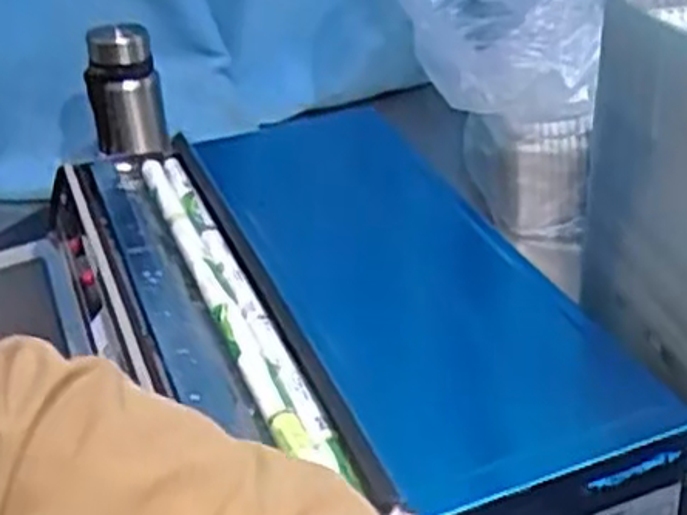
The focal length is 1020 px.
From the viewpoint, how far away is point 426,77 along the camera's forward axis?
4.367ft

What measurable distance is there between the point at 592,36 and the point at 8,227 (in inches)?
26.30

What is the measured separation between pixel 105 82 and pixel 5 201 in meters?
0.175

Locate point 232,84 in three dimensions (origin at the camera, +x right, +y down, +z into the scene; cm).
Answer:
(-13.3, -21.1, 126.2)

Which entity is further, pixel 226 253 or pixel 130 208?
pixel 130 208

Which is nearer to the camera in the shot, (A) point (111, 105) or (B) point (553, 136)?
(B) point (553, 136)

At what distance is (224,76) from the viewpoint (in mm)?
1270

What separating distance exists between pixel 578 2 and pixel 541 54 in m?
0.071

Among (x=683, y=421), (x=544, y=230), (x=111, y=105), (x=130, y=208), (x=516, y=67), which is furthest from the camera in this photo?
(x=111, y=105)

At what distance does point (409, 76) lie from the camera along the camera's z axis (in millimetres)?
1354

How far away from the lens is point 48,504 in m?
0.327

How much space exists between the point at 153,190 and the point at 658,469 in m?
0.467

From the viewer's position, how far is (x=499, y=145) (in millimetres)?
1038

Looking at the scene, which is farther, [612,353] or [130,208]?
[130,208]

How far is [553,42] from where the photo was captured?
3.299ft

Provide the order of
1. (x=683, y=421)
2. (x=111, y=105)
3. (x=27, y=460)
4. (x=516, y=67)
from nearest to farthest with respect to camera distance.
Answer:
(x=27, y=460) < (x=683, y=421) < (x=516, y=67) < (x=111, y=105)

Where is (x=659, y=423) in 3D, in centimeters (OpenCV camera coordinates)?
(17.3, 9.1, 54.1)

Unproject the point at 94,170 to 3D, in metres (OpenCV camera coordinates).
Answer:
(-0.202, -0.071, 0.864)

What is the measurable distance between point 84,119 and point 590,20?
0.570 meters

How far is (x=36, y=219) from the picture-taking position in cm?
114.7

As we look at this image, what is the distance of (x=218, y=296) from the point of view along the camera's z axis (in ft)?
2.244

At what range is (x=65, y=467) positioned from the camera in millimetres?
333

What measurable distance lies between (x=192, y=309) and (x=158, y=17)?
712 mm
